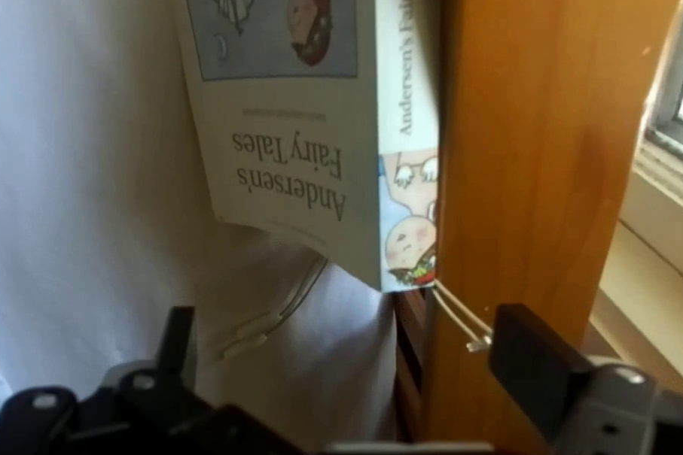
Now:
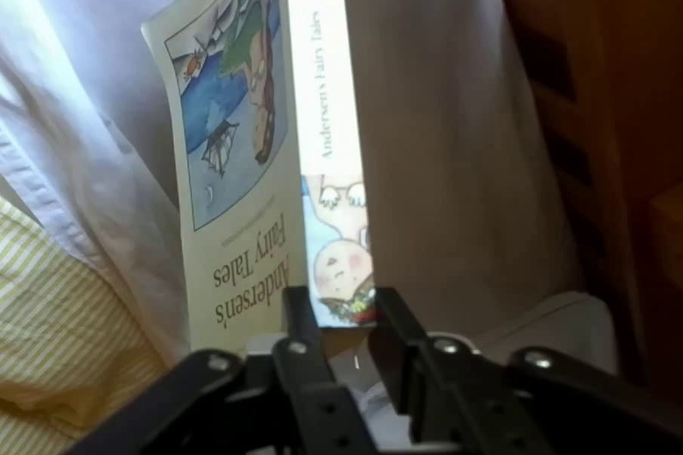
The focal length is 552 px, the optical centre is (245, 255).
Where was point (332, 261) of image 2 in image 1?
moved
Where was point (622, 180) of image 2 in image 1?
out of view
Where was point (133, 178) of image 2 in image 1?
out of view
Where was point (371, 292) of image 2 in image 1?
on the gripper
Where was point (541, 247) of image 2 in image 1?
out of view
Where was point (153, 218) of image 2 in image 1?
out of view
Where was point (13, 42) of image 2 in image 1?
out of view
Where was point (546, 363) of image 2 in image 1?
on the gripper
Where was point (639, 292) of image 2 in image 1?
out of view
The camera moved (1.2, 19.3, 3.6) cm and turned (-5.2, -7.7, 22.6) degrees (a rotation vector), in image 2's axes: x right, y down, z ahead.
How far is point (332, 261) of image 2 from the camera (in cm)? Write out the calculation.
Same point in image 1: it moved, so can't triangulate
Estimated depth ≈ 16.2 cm
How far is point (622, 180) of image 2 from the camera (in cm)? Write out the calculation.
Same point in image 1: out of view, so can't triangulate
Estimated depth ≈ 35.2 cm
